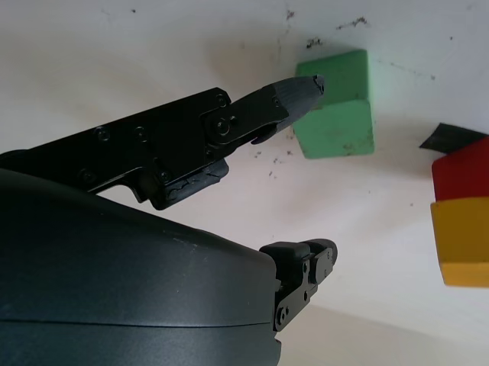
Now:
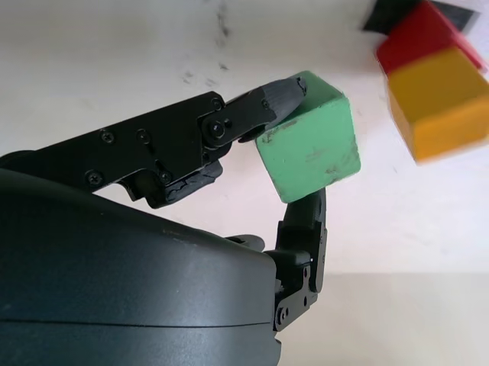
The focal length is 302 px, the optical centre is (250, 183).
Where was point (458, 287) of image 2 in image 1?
out of view
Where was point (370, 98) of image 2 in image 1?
[426, 196]
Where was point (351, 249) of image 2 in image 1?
[391, 306]
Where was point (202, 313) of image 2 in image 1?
moved
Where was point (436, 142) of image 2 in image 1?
[467, 279]
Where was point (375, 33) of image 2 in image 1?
[435, 151]
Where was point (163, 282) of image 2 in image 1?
on the gripper
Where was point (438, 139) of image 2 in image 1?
[469, 277]
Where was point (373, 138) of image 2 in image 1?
[425, 226]
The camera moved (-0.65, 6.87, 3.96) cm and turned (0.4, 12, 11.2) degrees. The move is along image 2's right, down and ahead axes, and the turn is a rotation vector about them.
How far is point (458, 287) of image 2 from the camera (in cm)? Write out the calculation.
Match in image 1: out of view, so can't triangulate
Estimated depth ≈ 78.6 cm
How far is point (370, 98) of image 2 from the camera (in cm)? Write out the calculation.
Match in image 1: (426, 196)
Lens distortion: small
Without the rotation = (426, 196) rotated by (-0.4, -12, -11.2) degrees = (349, 171)
Disparity in y = 171 - 98 = 73 px
Pixels from centre = 171 - 183 = -12 px
Depth = (focal length * move down - pixels from centre * move ahead) / disparity = (302 * 6.87 - (-12) * 3.96) / 73 = (2074.74 - (-47.52)) / 73 = 2122.26 / 73 = 29.1 cm
